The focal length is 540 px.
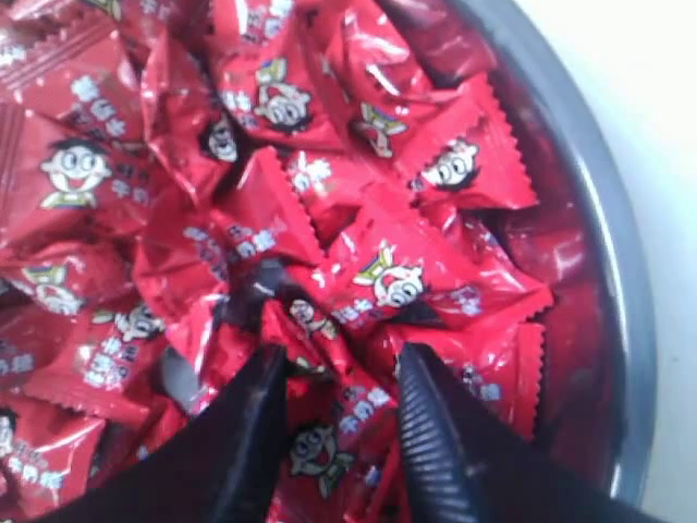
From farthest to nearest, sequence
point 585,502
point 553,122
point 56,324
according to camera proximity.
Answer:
1. point 56,324
2. point 553,122
3. point 585,502

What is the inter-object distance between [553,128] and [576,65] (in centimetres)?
4.8

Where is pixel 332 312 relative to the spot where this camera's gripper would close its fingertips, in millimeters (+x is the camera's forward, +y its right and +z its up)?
(6, -3, 15)

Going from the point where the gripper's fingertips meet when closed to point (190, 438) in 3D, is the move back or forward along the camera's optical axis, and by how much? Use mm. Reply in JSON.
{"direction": "back", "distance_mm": 42}

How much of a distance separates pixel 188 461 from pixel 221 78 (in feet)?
0.249

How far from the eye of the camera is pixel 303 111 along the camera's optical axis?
108 mm

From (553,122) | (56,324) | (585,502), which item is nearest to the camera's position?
(585,502)

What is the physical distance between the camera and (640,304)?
109 millimetres

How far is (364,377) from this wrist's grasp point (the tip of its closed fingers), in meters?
0.012

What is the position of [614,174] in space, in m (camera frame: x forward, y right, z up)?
(0.106, 0.052, 0.012)

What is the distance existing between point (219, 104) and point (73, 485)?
3.66 inches

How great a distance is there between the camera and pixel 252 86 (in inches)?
4.24

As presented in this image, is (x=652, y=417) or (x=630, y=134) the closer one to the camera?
(x=652, y=417)

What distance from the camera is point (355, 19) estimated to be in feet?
0.384

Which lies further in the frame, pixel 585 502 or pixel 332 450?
pixel 332 450

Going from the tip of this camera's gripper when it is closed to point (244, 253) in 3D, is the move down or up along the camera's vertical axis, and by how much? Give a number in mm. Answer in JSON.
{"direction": "up", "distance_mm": 28}

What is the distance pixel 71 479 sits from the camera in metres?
0.124

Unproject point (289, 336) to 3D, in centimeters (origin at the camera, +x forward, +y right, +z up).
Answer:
(12.5, -1.4, -2.3)

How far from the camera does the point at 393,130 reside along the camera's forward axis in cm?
11.4

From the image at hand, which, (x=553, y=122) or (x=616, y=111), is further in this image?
(x=616, y=111)

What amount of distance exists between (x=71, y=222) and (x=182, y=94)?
3.5 centimetres

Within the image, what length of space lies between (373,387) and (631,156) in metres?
0.092

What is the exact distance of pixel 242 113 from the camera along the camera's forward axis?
113mm

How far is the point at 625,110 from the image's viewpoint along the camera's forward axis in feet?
0.473

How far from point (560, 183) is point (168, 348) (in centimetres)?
9.9

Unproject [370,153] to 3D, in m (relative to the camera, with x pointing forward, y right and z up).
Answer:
(0.119, 0.005, 0.019)

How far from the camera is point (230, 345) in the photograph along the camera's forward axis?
0.126 m
